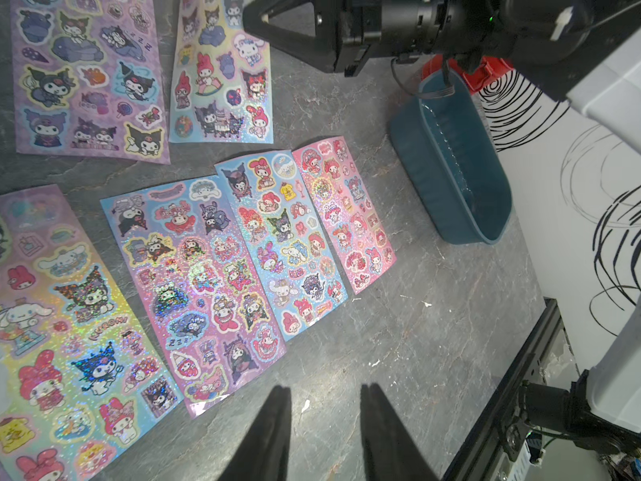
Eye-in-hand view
1. Camera-to-point 569,282 range (metres)? Number only.
0.625
2. I want to know how far point 262,99 is from the camera. [metres] Number only.
0.279
3. distance from camera to point 372,391 (metres)? Number only.
0.086
4. Please verify whether the lens is less than 0.2 metres from point 606,260.
Nope.
5. camera distance: point 208,382 less than point 374,120?
Yep.
